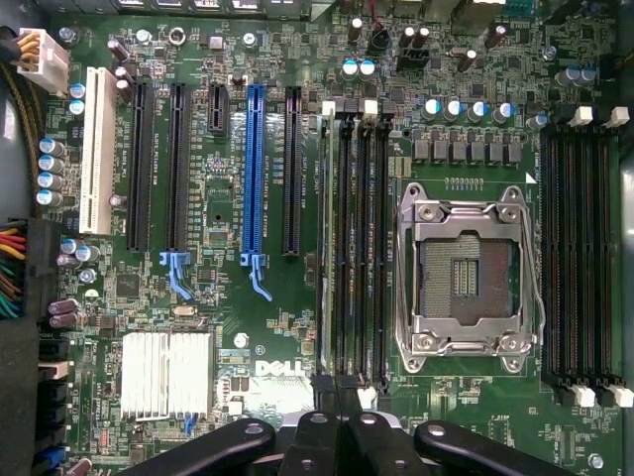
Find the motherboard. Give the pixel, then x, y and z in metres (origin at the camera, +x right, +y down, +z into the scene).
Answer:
[229,327], at (-0.047, 0.046, 0.209)

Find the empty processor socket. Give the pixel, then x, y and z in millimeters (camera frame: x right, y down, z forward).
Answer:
(467, 268), at (82, 14, 212)

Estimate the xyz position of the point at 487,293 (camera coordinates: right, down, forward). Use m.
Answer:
(0.094, 0.028, 0.212)

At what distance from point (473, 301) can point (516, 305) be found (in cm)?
2.5

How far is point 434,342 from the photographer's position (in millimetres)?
208

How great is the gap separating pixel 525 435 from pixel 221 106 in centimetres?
24.3

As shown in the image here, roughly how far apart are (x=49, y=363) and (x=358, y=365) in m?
0.161

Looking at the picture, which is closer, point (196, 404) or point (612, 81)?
point (196, 404)

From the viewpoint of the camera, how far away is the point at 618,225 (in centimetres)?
21.9

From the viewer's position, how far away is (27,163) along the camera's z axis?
206 mm

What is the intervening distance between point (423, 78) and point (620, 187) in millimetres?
129

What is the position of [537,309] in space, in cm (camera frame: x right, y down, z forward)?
(12.1, 3.7, 21.2)

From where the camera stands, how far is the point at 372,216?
213 millimetres

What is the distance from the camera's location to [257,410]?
0.682 feet

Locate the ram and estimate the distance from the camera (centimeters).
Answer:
(324,249), 21.1 centimeters

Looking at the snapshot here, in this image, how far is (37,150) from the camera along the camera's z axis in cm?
20.6

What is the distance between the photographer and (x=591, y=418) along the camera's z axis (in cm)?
21.4

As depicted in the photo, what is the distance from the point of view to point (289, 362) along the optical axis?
0.688 feet
